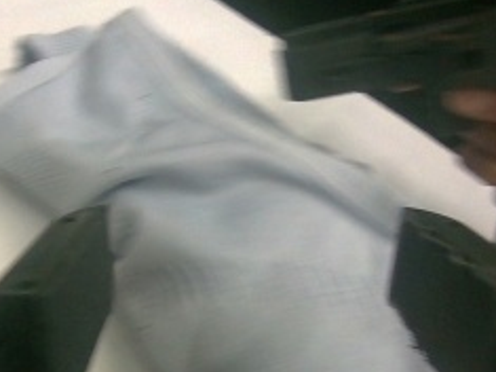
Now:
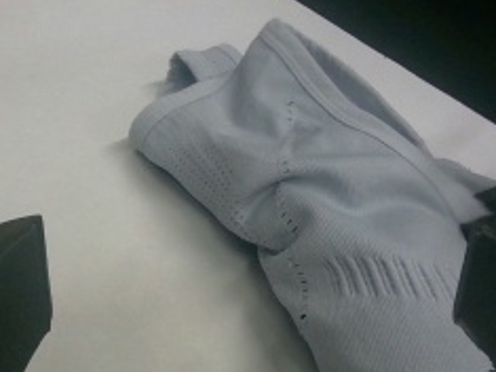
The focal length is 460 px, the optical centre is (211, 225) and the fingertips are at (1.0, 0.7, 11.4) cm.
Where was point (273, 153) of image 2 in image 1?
[112, 148]
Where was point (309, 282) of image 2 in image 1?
[147, 290]
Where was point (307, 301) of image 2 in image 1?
[145, 311]
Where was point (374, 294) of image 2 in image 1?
[209, 301]
